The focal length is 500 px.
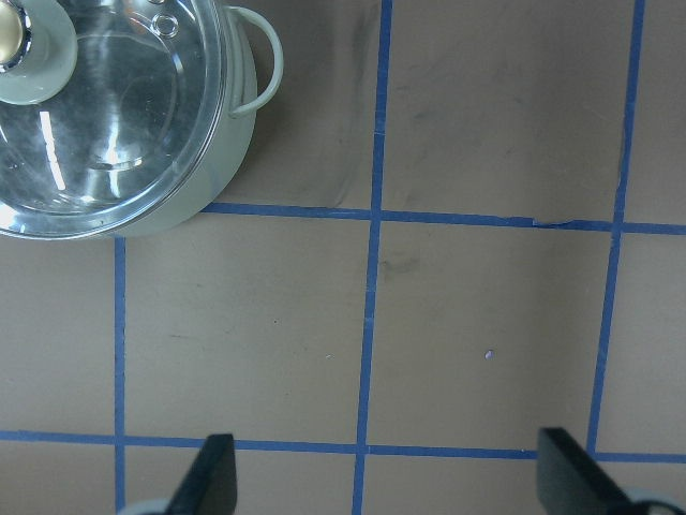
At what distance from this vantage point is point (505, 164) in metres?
0.471

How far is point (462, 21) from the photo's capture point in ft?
1.487

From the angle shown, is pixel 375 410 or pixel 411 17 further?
pixel 375 410

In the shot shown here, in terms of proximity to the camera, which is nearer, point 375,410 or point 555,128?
point 555,128

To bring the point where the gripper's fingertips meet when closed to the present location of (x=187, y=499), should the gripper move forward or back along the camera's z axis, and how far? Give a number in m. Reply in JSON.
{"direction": "back", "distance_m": 0.049}

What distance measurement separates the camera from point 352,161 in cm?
46.7

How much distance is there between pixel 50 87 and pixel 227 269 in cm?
22.0

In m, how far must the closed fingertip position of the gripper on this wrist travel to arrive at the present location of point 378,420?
0.357

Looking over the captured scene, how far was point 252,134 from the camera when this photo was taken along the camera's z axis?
0.462 m

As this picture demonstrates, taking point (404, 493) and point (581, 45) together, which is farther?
point (404, 493)

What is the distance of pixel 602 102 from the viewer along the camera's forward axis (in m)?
0.465

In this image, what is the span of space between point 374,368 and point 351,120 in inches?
9.50

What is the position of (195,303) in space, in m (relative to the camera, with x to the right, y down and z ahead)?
(-0.149, 0.048, 0.481)

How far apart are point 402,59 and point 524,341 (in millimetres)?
297

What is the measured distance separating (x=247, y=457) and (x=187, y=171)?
308 mm

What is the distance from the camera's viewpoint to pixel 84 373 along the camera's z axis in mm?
487

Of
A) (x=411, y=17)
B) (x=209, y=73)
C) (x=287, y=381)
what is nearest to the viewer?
(x=209, y=73)

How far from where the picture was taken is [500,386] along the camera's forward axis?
49.8 centimetres

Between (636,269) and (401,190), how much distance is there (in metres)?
0.245

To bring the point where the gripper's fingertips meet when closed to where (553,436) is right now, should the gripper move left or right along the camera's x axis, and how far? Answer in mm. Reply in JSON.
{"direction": "right", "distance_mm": 46}

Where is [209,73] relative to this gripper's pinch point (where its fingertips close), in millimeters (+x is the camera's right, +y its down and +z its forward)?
(-107, -184, 179)

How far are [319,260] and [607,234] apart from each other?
0.920 ft

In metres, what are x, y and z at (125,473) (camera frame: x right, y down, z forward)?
(-0.227, 0.223, 0.502)

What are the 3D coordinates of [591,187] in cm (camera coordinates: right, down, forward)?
(23.2, -6.4, 47.5)

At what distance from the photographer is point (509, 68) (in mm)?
459

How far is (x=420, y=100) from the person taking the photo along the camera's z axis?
461 mm

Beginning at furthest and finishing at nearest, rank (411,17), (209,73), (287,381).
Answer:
(287,381) > (411,17) > (209,73)
